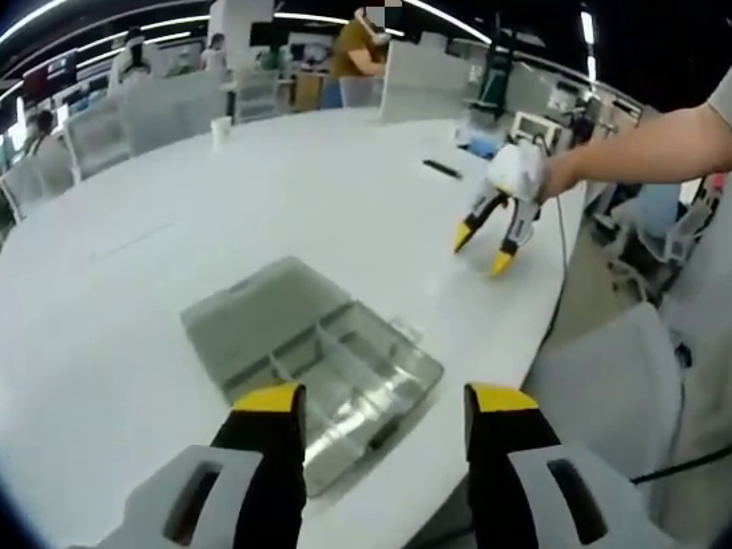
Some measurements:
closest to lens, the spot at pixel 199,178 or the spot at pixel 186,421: spot at pixel 186,421
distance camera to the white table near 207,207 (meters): 0.469
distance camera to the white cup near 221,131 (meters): 0.718
